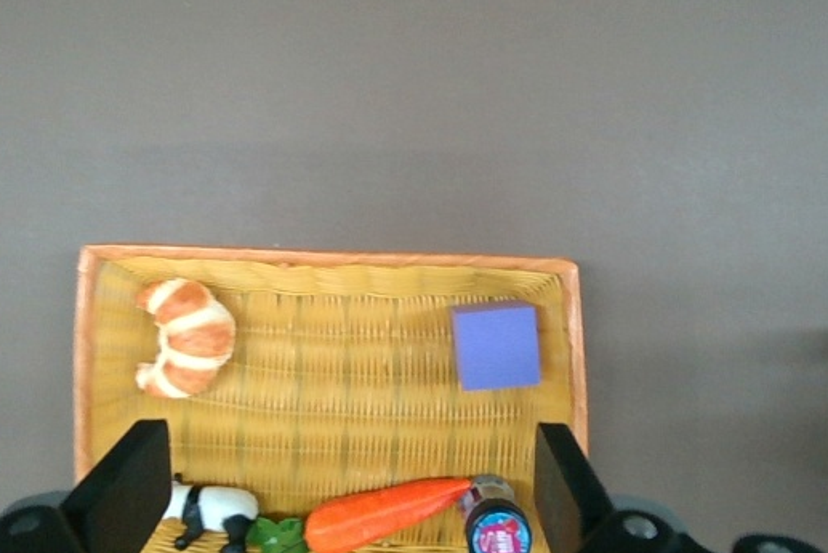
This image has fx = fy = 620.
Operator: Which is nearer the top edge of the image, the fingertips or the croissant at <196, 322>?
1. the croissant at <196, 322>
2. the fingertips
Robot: 1
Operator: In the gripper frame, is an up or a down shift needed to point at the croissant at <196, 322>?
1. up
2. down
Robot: 2
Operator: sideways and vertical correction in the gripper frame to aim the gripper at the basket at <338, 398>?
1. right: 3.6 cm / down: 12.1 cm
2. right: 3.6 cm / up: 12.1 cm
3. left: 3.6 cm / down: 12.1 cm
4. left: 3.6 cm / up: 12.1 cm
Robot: 3
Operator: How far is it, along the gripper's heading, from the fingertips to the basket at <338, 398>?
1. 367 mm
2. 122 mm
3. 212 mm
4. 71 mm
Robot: 1
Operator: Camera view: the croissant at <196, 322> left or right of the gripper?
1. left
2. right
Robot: 1
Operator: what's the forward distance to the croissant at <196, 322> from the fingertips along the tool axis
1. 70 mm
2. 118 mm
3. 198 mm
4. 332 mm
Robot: 4
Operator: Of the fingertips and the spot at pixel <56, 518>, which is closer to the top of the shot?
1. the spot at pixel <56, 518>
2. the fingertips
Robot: 2
